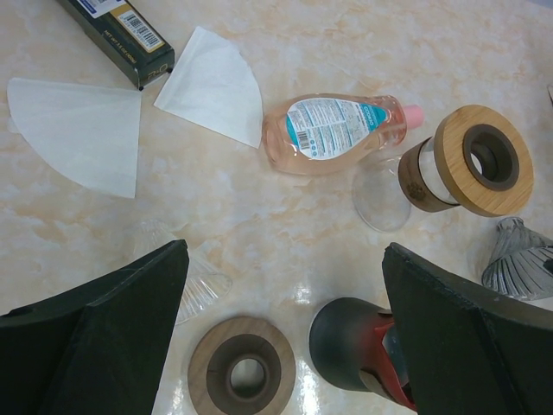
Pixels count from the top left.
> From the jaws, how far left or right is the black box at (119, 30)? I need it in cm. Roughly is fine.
Left 16 centimeters
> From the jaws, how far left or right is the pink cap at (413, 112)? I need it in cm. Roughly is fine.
Right 16 centimeters
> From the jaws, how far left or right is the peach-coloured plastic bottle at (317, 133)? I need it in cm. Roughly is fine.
Right 3 centimeters
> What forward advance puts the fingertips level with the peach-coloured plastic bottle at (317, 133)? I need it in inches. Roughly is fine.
Around 8 inches
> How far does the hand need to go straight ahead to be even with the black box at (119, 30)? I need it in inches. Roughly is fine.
Around 10 inches
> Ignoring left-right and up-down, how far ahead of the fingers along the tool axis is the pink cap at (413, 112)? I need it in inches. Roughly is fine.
Around 11 inches
